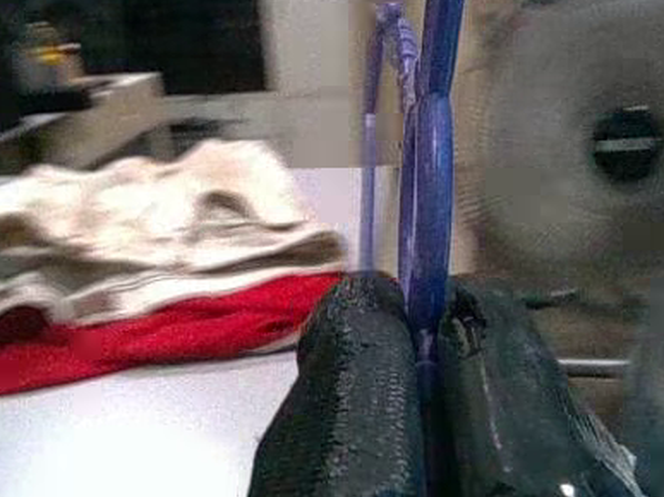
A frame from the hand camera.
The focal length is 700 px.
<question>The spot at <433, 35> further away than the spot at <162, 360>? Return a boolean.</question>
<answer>False</answer>
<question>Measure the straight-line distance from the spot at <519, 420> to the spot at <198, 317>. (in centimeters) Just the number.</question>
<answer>48.5</answer>
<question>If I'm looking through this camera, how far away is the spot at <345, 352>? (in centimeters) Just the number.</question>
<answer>7.5</answer>
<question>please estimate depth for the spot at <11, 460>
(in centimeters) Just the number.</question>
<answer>41.1</answer>
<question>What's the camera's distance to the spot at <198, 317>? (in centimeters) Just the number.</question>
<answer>53.2</answer>
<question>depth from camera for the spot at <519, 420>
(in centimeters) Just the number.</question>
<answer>6.2</answer>
